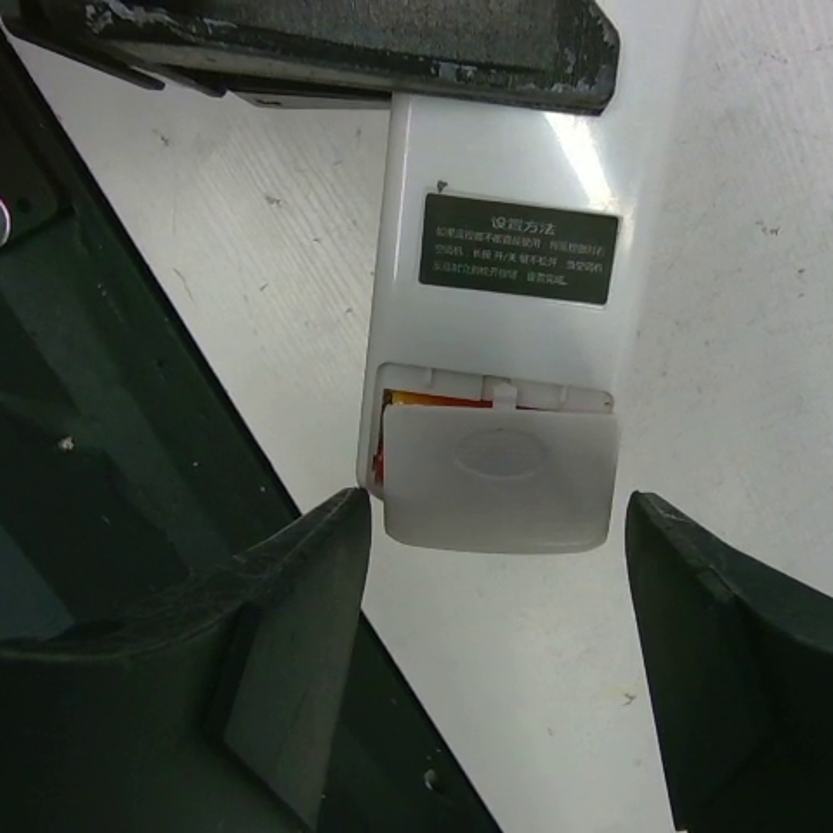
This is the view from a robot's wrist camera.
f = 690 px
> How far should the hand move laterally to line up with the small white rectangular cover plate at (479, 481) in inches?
0.1 left
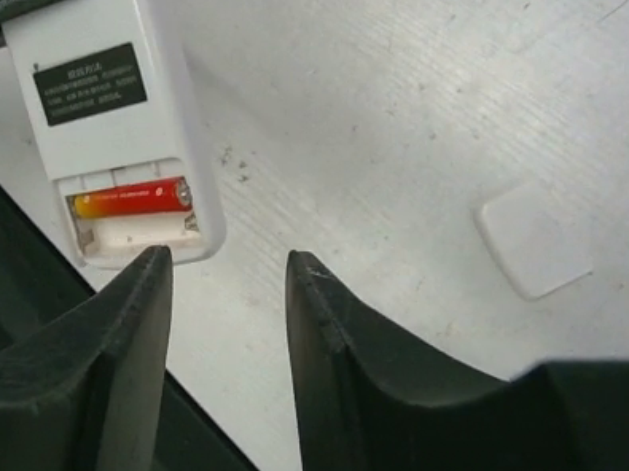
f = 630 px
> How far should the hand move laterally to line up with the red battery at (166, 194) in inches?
0.7 left
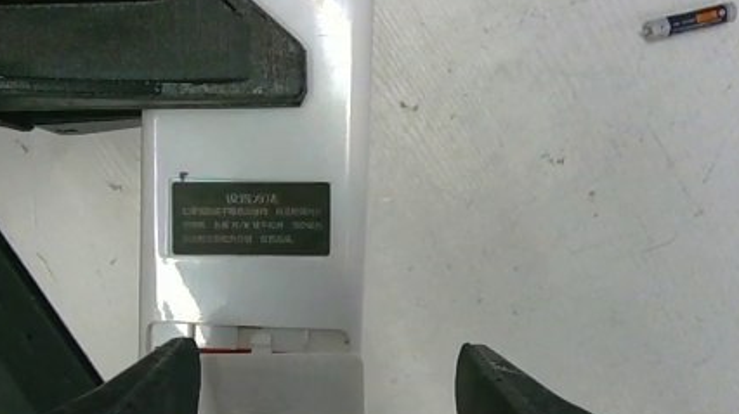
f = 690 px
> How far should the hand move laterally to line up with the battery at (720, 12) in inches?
7.4 right
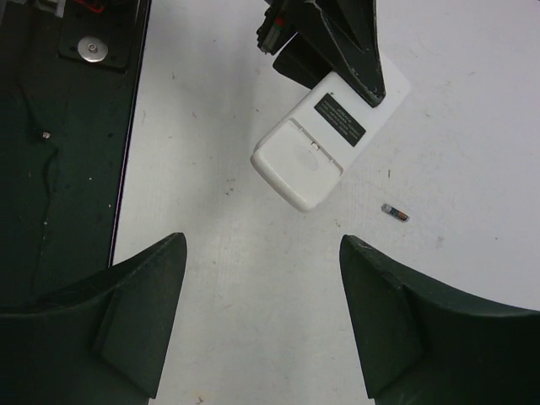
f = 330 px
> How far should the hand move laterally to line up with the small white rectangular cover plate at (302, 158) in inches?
1.0 right
